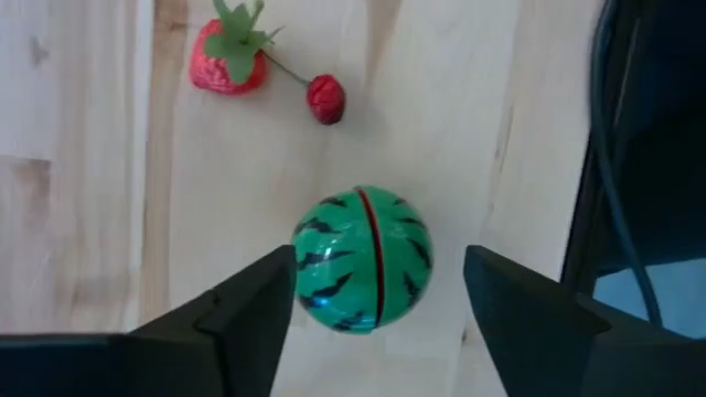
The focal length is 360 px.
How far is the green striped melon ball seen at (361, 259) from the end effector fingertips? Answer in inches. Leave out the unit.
0.8
